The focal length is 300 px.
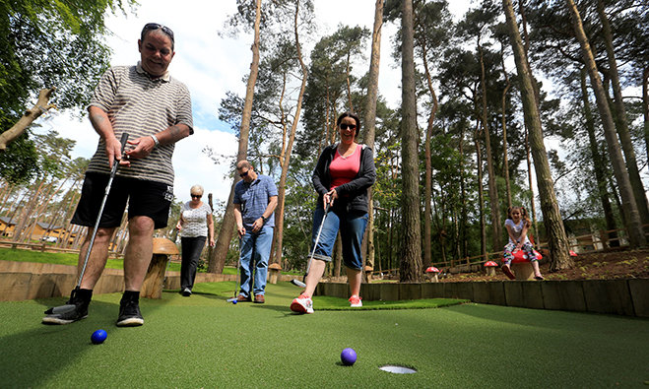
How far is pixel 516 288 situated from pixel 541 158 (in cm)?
445

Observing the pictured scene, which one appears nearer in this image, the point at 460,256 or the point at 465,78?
the point at 465,78

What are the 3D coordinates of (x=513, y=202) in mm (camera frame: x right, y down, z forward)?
(17080, 712, 27281)

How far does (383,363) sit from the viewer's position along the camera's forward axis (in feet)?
4.41

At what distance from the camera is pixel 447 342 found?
178 cm

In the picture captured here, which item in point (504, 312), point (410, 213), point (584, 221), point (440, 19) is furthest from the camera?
point (584, 221)

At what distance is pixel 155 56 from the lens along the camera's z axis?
233 cm

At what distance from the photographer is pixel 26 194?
4288 cm

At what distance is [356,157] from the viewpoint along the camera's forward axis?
3270 millimetres

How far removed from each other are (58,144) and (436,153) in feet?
122

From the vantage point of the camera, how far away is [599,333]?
216cm

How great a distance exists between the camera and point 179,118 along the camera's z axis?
246cm

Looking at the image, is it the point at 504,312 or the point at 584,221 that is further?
the point at 584,221

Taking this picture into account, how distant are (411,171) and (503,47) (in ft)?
56.9

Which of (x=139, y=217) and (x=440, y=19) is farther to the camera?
(x=440, y=19)

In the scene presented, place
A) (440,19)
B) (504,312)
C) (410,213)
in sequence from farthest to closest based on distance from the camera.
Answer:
(440,19) → (410,213) → (504,312)

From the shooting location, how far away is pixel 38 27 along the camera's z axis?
384 inches

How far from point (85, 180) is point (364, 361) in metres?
2.20

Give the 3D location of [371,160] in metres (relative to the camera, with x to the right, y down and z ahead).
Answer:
(0.51, -0.37, 3.29)

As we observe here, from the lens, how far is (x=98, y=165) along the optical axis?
2.11 metres

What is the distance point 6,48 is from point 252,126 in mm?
12605

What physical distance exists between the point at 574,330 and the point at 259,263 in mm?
3355

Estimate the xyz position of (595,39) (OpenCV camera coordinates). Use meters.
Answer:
(12.13, -6.93, 13.53)
